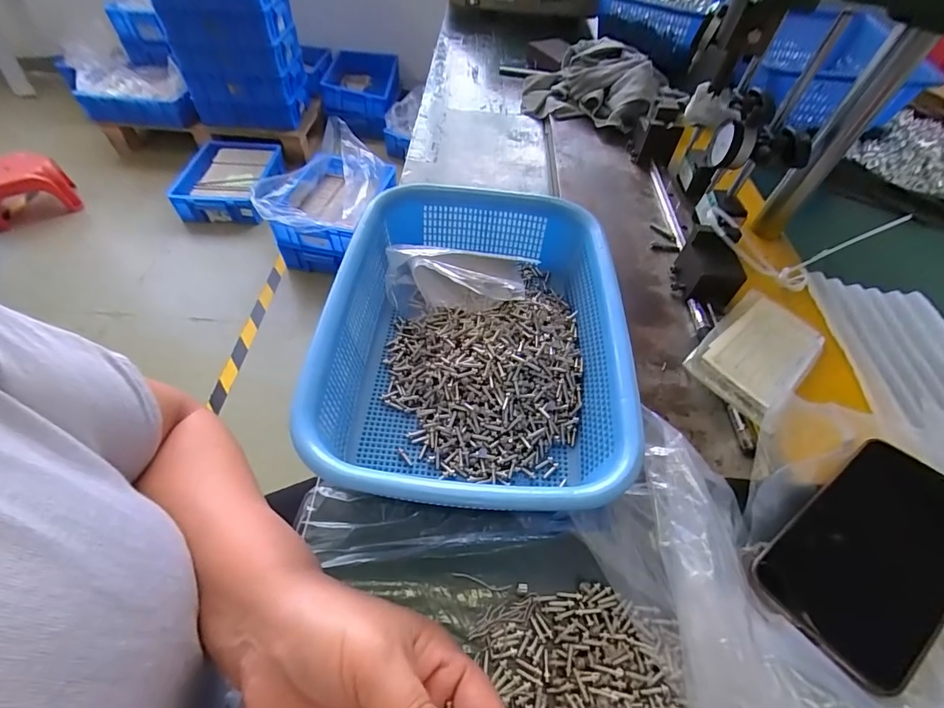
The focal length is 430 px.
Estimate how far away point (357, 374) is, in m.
0.30
